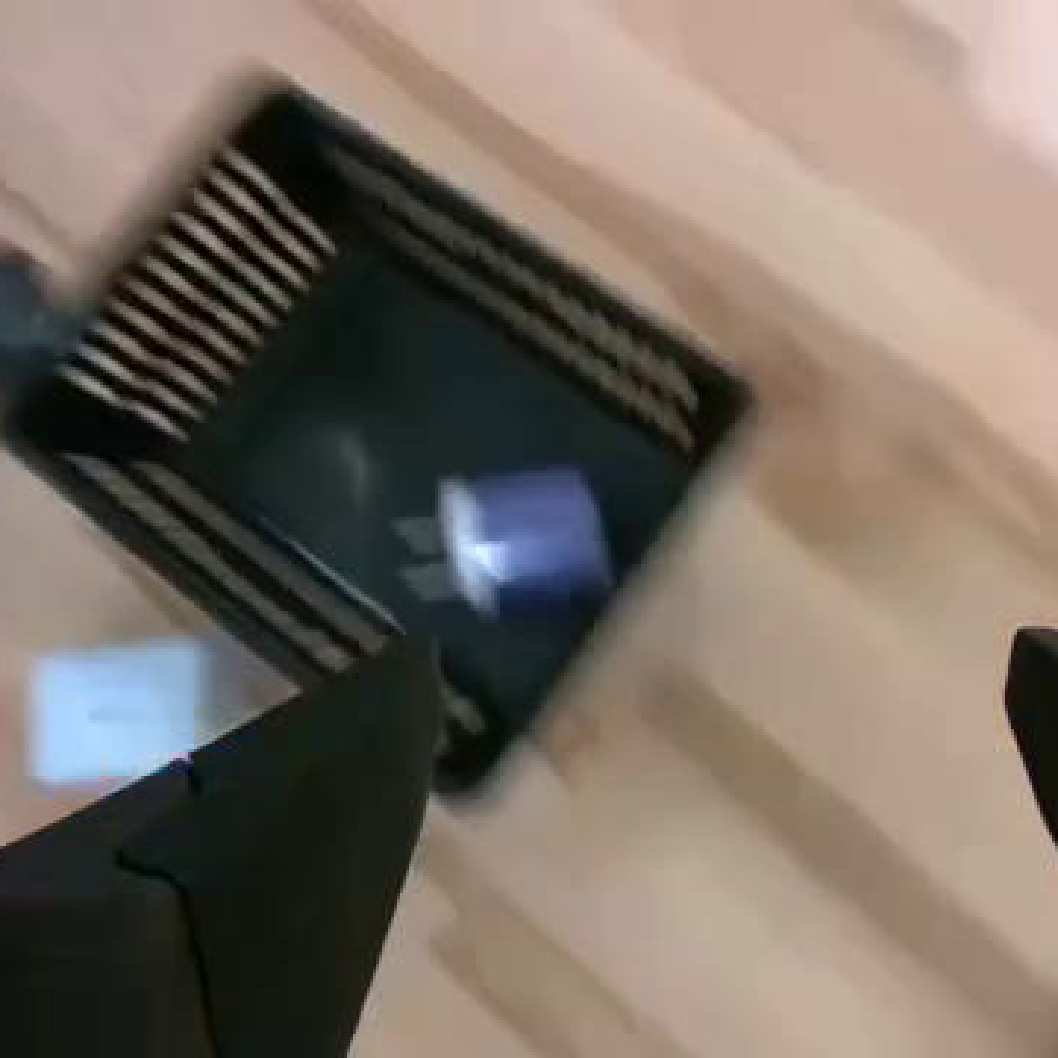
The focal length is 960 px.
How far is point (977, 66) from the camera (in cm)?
27.8
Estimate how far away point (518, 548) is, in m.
0.23
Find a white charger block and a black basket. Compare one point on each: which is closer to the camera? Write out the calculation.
White charger block: at (130, 700), depth ≈ 24.5 cm
Black basket: at (342, 351), depth ≈ 27.9 cm
Comparison: 24.5 < 27.9
Closer to the camera: white charger block
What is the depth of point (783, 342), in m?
0.27
